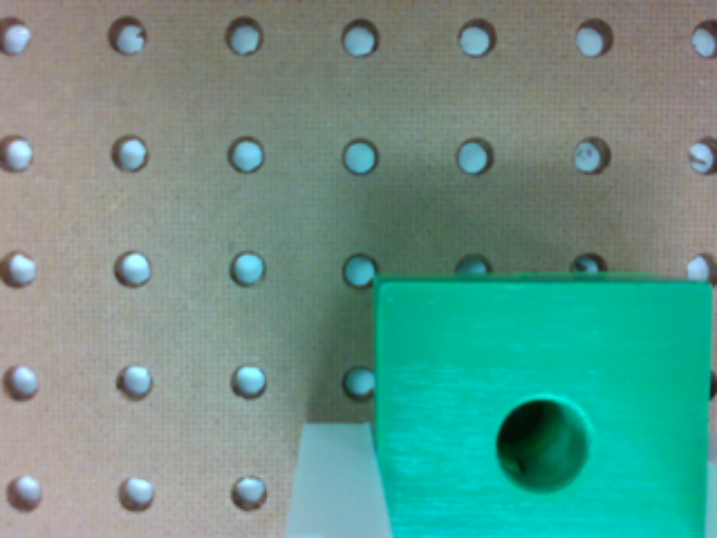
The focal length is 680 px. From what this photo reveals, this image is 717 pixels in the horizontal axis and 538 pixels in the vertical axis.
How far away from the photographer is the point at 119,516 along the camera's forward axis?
15.6 cm

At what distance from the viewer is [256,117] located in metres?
0.151

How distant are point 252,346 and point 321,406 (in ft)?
0.068

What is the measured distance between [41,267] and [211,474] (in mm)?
59

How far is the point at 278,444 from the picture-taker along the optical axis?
155 mm

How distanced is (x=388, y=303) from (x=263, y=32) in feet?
0.235

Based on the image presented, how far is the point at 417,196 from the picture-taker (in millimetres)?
152

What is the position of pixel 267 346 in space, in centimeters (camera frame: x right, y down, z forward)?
(-2.1, 1.8, 15.4)

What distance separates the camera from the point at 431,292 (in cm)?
11.4

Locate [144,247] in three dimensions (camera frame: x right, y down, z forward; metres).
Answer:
(-0.048, -0.004, 0.152)

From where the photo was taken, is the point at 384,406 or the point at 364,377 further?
the point at 364,377

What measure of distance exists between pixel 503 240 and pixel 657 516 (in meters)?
0.063

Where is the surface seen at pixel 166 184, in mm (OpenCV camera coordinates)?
(-42, -18, 151)

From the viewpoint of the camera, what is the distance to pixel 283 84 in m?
0.150

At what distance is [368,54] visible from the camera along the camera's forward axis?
0.150 m

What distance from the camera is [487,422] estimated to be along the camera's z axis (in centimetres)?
11.5

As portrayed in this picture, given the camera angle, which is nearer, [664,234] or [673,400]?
[673,400]

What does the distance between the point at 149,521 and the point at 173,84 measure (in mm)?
97

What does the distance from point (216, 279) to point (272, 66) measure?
48 millimetres

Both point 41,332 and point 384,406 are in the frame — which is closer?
point 384,406

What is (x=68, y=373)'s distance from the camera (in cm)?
15.4
